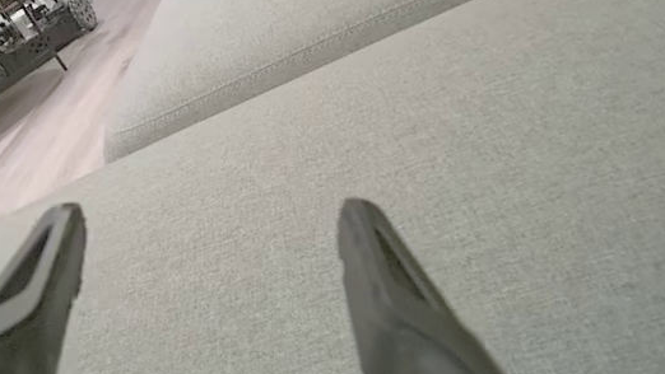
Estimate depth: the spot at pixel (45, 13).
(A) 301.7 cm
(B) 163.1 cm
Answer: (A) 301.7 cm
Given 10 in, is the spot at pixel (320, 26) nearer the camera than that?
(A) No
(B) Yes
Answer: (A) No
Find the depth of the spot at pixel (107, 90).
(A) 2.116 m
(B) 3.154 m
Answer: (A) 2.116 m
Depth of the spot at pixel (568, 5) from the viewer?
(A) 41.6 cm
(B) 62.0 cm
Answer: (A) 41.6 cm
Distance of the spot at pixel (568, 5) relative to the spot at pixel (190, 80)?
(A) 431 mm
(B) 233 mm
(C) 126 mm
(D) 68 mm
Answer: (A) 431 mm
